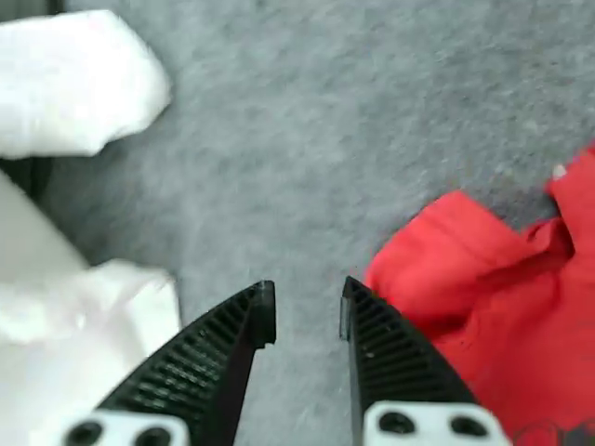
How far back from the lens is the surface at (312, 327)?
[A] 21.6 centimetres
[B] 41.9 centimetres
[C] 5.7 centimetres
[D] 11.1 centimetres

[A]

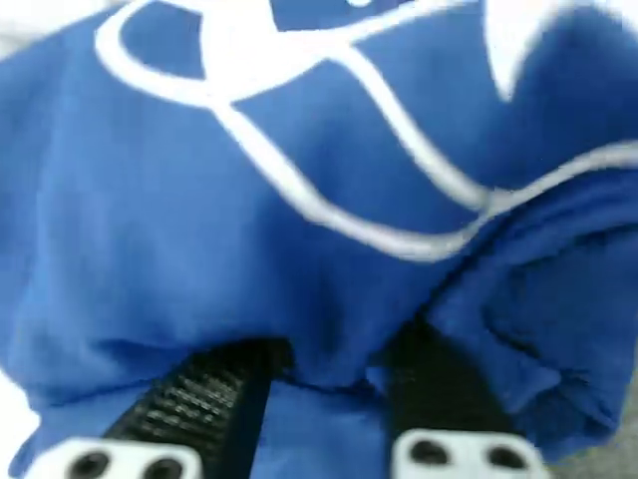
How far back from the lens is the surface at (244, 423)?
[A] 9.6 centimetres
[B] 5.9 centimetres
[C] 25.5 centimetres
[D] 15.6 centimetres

[A]

